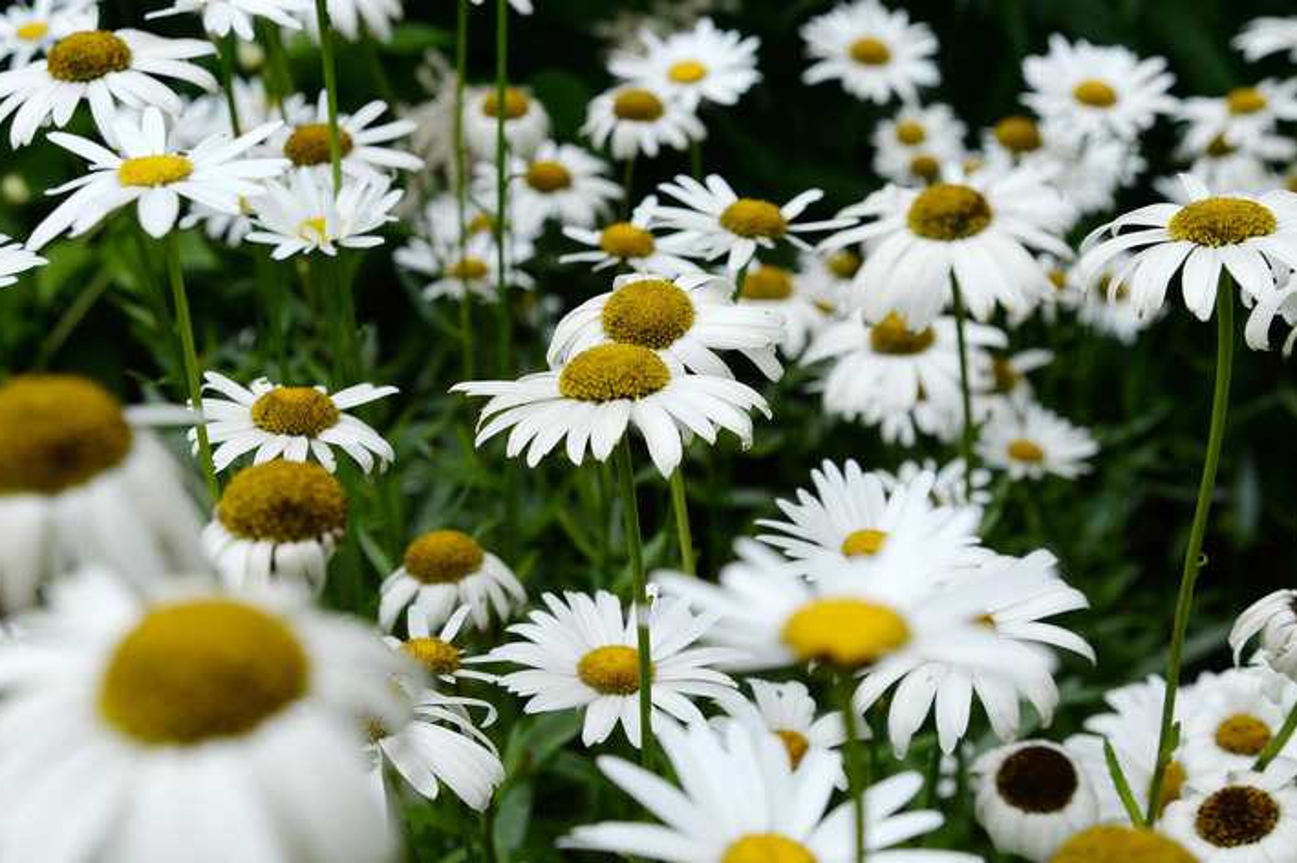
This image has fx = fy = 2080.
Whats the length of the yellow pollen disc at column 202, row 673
29 mm
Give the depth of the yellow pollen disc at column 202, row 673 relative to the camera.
292 mm
